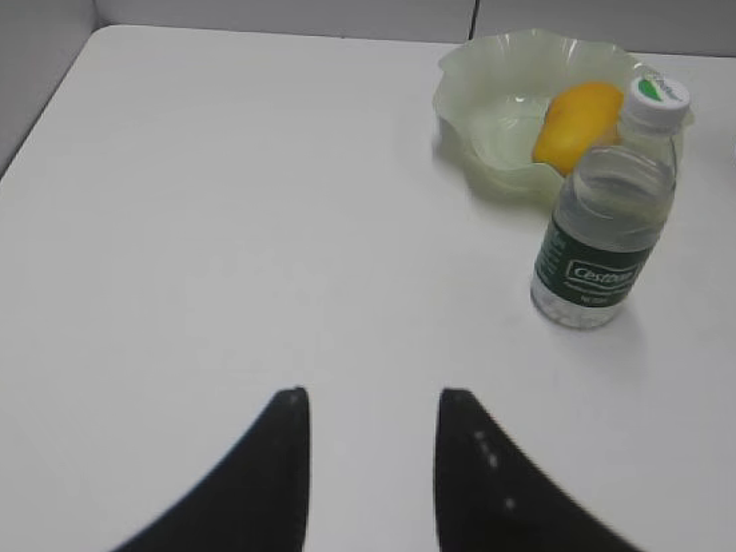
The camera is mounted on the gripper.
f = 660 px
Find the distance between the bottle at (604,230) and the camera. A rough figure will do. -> Roughly 38 centimeters from the viewpoint.
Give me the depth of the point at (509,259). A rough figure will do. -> It's roughly 48 centimeters from the lens.
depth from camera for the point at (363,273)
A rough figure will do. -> It's about 47 centimeters away.
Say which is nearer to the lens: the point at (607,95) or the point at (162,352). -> Closer: the point at (162,352)
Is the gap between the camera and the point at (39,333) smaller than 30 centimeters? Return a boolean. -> False
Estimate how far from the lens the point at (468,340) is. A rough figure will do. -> Maybe 43 centimeters.
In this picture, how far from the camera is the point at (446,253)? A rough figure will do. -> The camera is 48 centimeters from the point at (446,253).
